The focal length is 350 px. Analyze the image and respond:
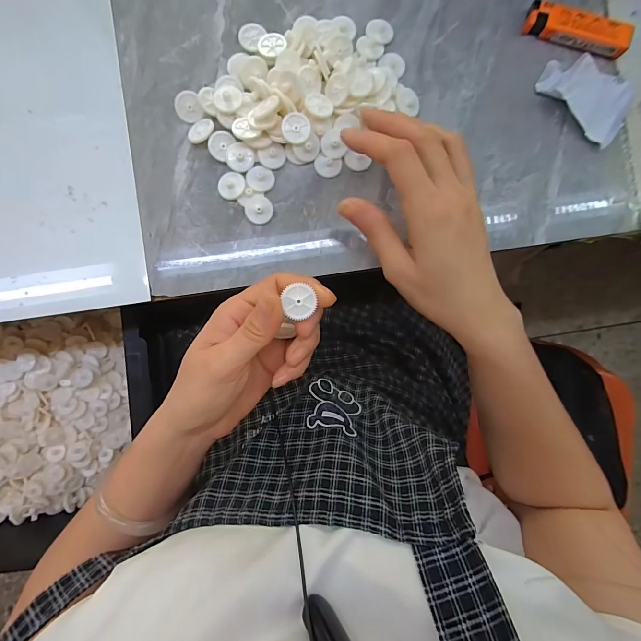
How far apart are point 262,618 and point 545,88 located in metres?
0.402

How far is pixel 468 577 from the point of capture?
0.571 ft

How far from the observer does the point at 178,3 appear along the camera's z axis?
264 millimetres

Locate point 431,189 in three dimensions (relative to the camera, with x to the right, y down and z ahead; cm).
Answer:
(6.6, -7.9, 20.4)

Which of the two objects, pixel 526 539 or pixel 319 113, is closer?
pixel 319 113

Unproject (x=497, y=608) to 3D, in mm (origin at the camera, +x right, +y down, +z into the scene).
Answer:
(80, 130, 165)

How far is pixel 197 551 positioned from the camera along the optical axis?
0.667 ft

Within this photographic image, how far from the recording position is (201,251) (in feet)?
0.883

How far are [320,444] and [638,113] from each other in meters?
0.366

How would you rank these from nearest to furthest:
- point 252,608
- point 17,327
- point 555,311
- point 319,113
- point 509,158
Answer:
point 252,608 → point 319,113 → point 509,158 → point 17,327 → point 555,311

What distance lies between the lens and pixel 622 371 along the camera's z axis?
1126 mm

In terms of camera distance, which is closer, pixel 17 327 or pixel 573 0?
pixel 573 0

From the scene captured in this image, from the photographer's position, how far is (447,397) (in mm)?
402

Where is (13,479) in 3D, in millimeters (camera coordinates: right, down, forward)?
(-357, 183, 409)

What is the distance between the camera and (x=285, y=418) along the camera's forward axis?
27.1cm

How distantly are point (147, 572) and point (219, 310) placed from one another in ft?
0.500

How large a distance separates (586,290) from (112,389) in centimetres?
126.8

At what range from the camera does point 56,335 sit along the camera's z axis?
41.3cm

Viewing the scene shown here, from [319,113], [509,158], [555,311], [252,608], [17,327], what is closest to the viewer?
[252,608]

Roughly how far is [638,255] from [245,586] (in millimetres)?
1403

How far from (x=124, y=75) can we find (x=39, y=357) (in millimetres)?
320

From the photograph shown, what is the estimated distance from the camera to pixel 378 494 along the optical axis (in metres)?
0.209
